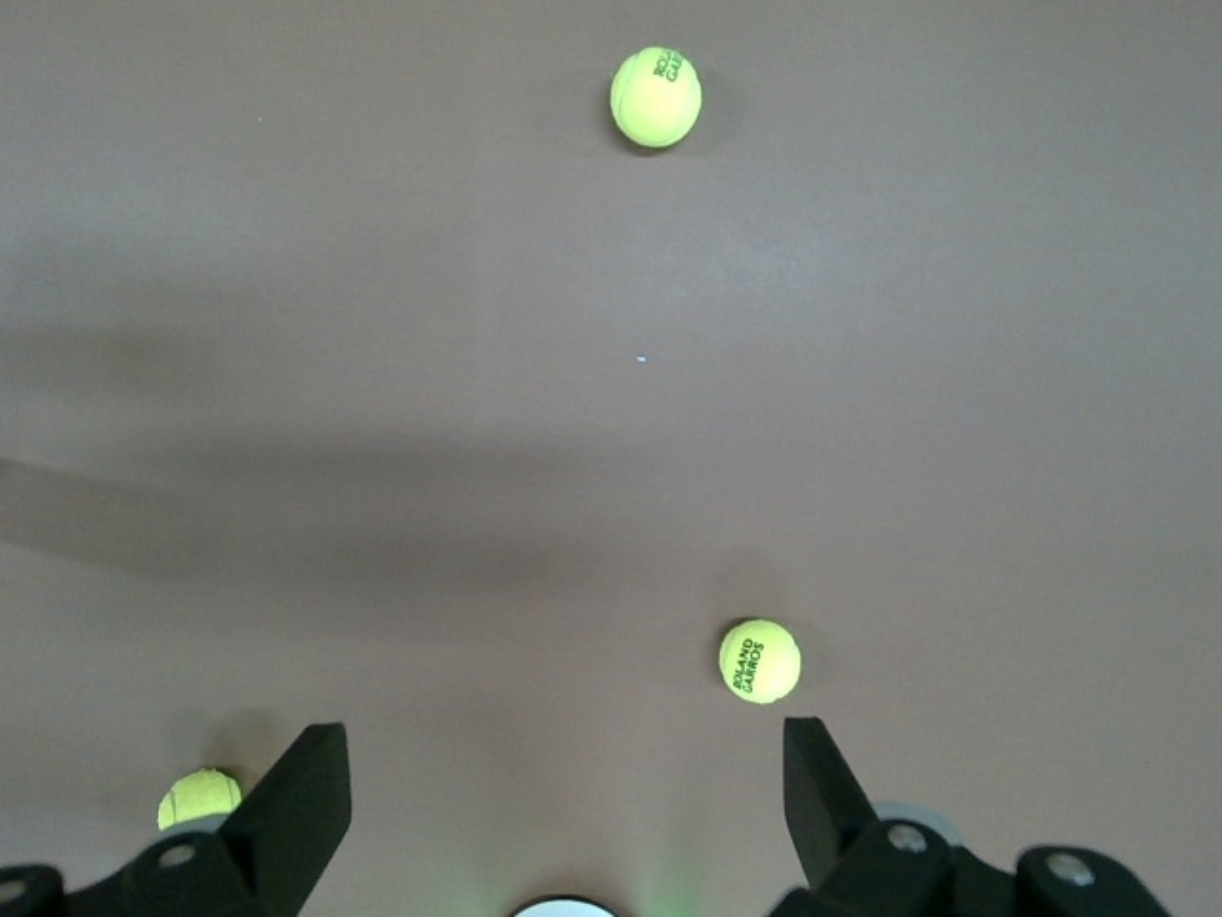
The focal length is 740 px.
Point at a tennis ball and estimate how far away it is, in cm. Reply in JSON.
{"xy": [655, 86], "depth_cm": 52.9}
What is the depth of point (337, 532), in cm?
65.2
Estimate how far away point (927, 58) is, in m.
0.578
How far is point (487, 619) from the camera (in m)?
0.664
